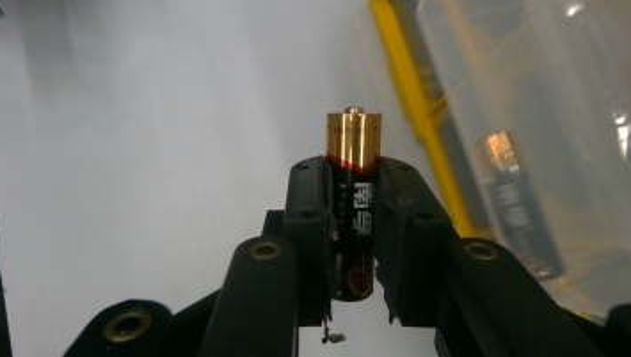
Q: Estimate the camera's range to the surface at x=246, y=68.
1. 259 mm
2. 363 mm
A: 2
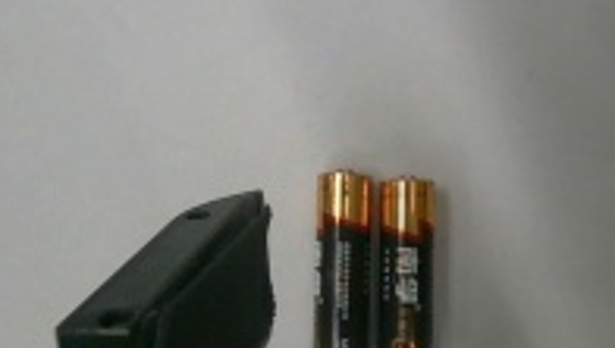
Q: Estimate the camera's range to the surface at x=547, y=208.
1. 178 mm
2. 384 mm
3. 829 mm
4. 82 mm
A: 1
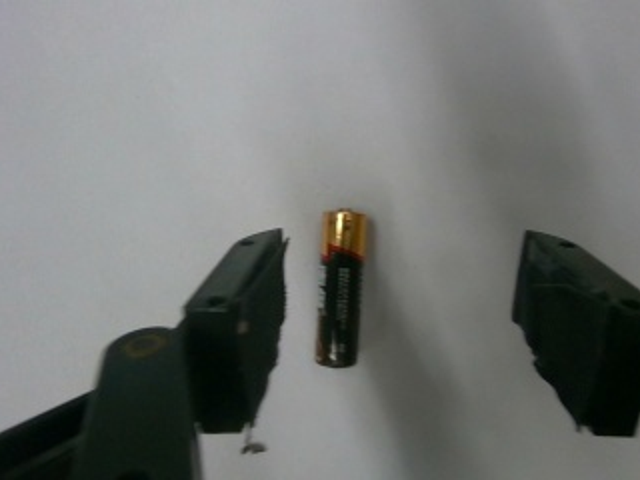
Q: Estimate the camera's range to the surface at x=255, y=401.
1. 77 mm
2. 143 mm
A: 1
